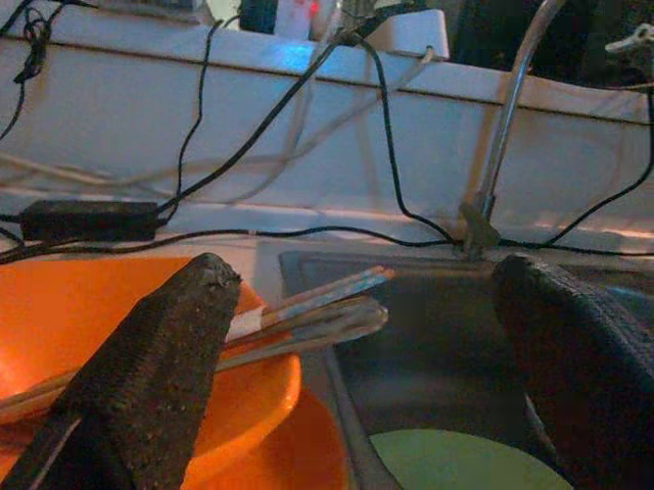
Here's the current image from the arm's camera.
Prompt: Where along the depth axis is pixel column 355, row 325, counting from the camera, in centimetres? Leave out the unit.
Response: 20

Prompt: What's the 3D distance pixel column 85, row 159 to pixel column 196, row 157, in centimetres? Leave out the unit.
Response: 12

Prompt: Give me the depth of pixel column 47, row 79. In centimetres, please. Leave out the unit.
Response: 44

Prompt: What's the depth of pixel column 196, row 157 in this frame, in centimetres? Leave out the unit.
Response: 49

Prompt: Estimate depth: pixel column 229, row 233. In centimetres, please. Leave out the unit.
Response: 52

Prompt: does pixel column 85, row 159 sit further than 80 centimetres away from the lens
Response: No.

